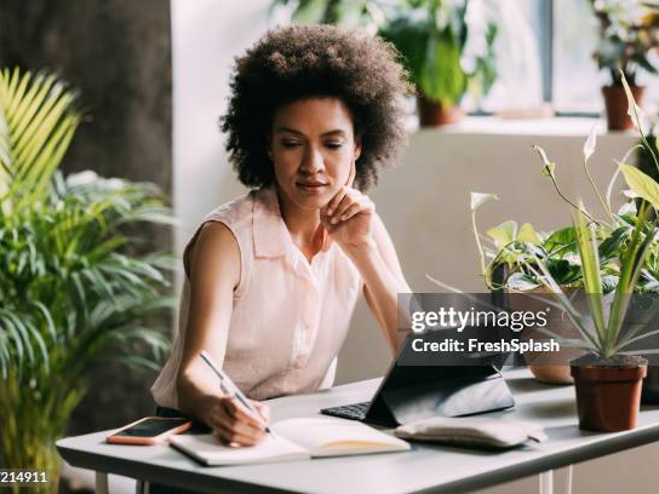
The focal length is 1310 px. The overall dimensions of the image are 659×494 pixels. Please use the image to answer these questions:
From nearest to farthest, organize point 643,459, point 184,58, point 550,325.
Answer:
point 550,325
point 643,459
point 184,58

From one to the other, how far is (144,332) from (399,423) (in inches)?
85.5

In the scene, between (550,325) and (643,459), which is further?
(643,459)

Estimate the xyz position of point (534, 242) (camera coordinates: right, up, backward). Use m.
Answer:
(0.43, 0.01, -2.77)

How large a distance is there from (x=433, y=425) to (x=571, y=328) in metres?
0.52

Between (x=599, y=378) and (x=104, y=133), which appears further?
(x=104, y=133)

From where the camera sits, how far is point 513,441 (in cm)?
215

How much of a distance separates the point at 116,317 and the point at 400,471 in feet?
7.93

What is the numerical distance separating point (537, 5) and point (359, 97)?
209 centimetres

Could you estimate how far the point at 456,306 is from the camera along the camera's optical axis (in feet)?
9.31

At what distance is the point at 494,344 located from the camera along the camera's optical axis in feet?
8.57

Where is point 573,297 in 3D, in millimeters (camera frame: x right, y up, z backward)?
(495, -102, -2648)

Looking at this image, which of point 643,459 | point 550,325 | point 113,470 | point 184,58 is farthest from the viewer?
point 184,58

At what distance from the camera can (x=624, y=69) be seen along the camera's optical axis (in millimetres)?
4155

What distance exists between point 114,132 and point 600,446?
2.98 m

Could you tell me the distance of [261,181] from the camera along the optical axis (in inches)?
119

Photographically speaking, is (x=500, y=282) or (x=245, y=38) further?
(x=245, y=38)

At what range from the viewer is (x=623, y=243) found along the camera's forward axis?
2.58 metres

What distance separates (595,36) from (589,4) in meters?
0.17

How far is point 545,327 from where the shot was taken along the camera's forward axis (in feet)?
8.76

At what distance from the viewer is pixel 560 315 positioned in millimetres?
2650

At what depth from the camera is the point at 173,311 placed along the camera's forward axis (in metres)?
4.79

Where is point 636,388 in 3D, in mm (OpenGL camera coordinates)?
(543, -249, -2306)
